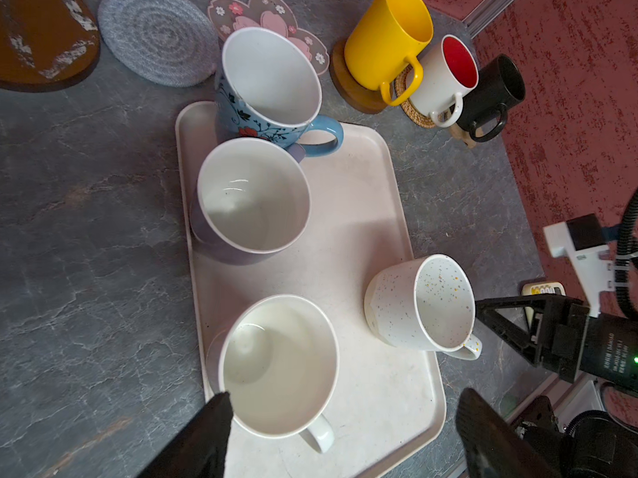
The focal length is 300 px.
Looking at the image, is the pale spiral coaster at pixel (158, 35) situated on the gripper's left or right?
left

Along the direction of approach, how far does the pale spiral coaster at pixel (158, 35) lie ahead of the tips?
28.7 cm

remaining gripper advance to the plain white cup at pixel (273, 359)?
14.0 cm

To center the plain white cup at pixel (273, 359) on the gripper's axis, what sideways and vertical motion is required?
left: 6.7 cm and down: 13.5 cm

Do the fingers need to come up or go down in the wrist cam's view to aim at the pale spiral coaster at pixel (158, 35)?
up

